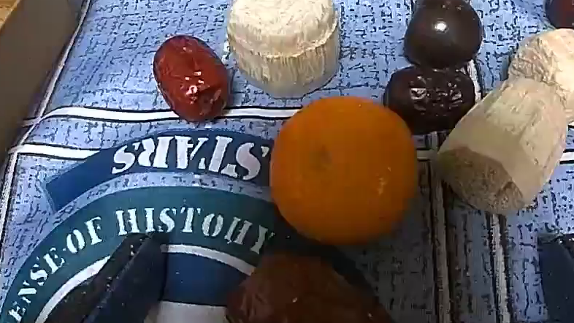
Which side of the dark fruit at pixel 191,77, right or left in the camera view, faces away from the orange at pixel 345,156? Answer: left
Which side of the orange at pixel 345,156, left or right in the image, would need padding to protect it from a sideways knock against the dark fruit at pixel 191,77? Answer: left
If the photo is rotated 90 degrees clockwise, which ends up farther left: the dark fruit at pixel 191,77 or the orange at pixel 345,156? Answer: the orange
